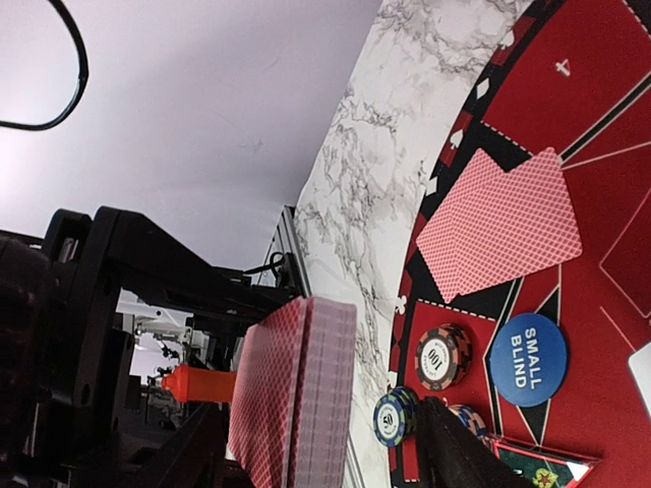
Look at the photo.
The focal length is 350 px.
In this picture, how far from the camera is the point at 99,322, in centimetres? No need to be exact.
10 centimetres.
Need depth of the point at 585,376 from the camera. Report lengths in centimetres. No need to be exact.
12 centimetres or so.
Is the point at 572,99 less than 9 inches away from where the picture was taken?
yes
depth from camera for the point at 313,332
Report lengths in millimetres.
It's roughly 92 millimetres from the lens.
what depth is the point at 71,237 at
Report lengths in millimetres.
Close to 107 millimetres.
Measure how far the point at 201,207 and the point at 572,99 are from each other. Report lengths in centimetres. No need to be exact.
That's roughly 60 centimetres.
